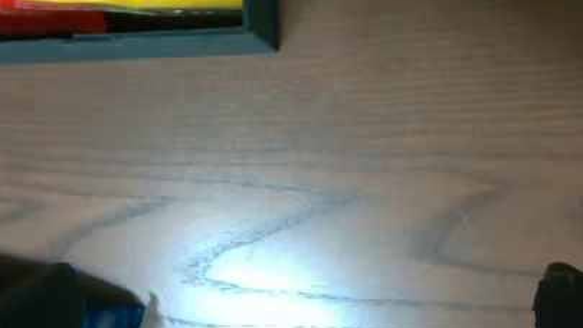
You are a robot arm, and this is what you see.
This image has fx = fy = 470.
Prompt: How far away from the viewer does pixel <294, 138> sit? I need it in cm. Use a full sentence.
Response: From the lens, pixel <294, 138> is about 27.4 centimeters away.

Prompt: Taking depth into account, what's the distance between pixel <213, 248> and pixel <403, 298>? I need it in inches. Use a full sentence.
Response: From pixel <213, 248> to pixel <403, 298> it is 4.6 inches.

